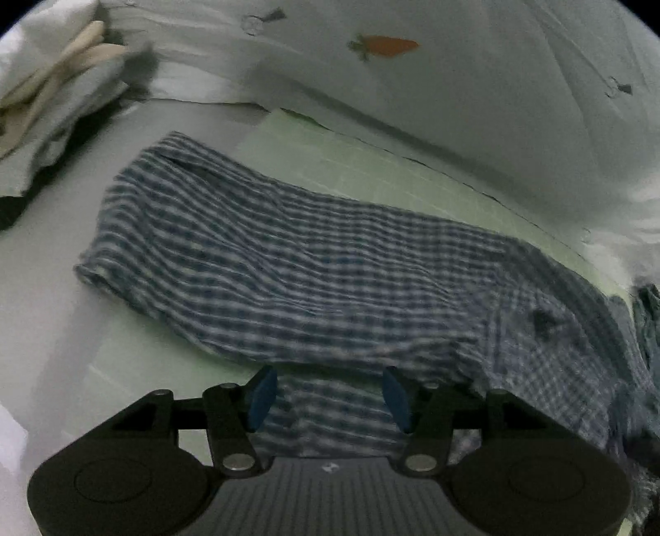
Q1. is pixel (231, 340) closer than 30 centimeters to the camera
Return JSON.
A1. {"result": true}

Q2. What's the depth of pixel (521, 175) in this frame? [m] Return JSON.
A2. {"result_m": 0.287}

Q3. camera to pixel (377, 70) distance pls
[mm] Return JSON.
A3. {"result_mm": 242}

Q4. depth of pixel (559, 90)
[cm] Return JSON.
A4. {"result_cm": 18.2}

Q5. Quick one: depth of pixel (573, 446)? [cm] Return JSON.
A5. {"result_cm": 5.2}

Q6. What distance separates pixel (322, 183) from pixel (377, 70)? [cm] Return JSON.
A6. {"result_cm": 13.2}

